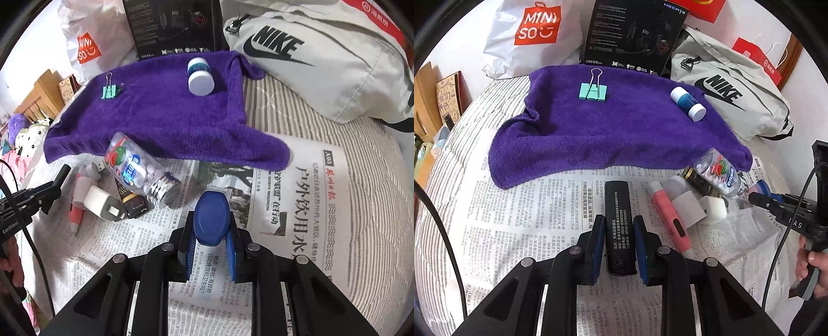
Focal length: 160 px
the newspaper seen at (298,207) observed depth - 0.128 meters
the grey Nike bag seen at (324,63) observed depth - 0.132 meters
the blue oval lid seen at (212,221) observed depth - 0.091 meters
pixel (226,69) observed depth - 0.226 meters
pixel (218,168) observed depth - 0.159 meters
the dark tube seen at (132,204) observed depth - 0.138 meters
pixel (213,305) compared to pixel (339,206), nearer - Pixel (213,305)
